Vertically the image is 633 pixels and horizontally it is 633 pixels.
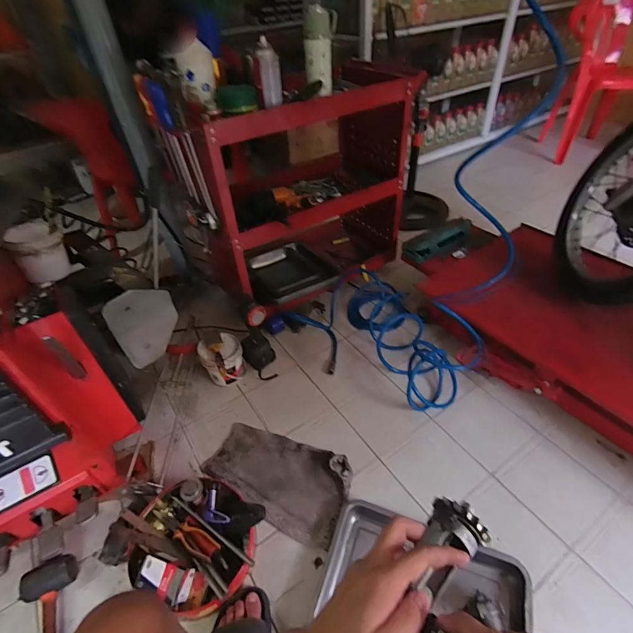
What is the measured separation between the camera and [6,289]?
2.579ft

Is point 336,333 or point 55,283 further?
point 336,333

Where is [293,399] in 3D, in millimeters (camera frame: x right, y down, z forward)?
(-71, 254, 1127)

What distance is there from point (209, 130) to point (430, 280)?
0.78m

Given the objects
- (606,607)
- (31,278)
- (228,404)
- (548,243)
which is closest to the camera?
(606,607)

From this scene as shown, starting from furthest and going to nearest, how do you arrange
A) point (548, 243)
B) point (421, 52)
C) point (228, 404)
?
point (421, 52) > point (548, 243) > point (228, 404)

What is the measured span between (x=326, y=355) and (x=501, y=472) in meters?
0.58

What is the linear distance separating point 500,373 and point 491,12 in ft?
6.86

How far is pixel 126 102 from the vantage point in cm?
106.7

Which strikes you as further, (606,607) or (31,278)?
(31,278)

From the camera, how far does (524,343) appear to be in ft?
3.70

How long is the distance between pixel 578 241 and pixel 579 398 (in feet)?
1.64

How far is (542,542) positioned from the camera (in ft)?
2.63

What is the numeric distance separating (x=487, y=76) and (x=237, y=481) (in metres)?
2.56

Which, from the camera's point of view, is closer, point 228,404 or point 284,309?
point 228,404

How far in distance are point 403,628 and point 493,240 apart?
1245 mm

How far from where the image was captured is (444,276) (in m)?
1.19

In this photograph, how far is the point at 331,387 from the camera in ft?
3.73

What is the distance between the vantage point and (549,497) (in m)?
0.86

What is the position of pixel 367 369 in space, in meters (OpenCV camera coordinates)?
(0.163, 0.170, 1.182)

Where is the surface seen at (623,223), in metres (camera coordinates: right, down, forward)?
(0.822, -0.247, 1.001)

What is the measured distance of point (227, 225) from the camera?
1.04 meters

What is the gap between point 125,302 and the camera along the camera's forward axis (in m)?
0.87
